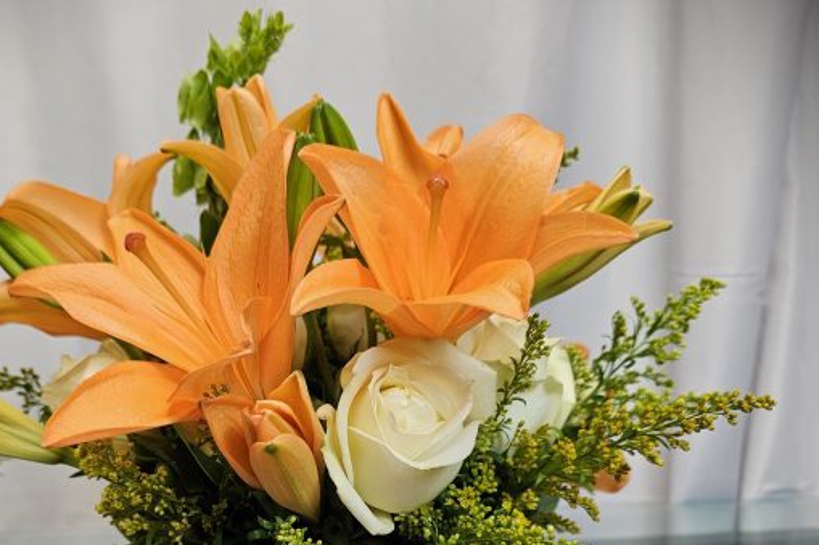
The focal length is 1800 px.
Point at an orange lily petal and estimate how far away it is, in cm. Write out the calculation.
Location: (258, 258)
Opposite edges: (264, 139), (264, 386)
Apparent size = 386 - 139 = 247 px
True size ~ 11.4 cm
Depth = focal length * true size / apparent size = 1800 * 11.4 / 247 = 83.1 cm
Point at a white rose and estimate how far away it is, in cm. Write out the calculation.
Location: (404, 426)
Opposite edges: (349, 512), (454, 348)
Apparent size = sqrt((454 - 349)**2 + (512 - 348)**2) = 195 px
True size ~ 8.9 cm
Depth = focal length * true size / apparent size = 1800 * 8.9 / 195 = 82.2 cm
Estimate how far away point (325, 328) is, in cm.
89.9
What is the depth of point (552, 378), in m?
0.90
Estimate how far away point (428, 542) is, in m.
0.85
